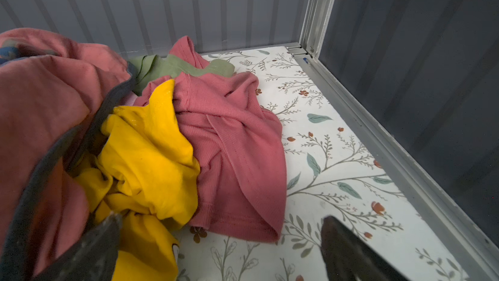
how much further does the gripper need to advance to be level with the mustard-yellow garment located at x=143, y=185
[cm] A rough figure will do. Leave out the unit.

6

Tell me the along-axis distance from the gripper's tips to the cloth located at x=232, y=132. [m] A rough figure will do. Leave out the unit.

0.11

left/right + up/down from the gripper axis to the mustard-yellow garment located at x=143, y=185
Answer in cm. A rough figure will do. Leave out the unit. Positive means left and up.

6, -3

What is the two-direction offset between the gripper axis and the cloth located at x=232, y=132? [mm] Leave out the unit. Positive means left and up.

-14, -24

